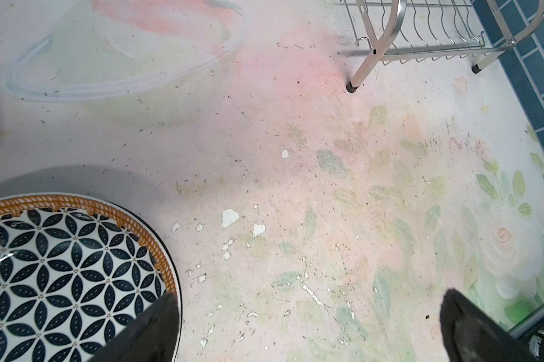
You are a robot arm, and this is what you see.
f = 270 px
what's the side-to-side gap from the fingers to the plate @ (x=54, y=266)
Report lengths in cm. Use signs: + is left.
+21.6

Would a 4 centimetres advance of the TCP along its approach vector fall short of the plate @ (x=54, y=266)?
Yes

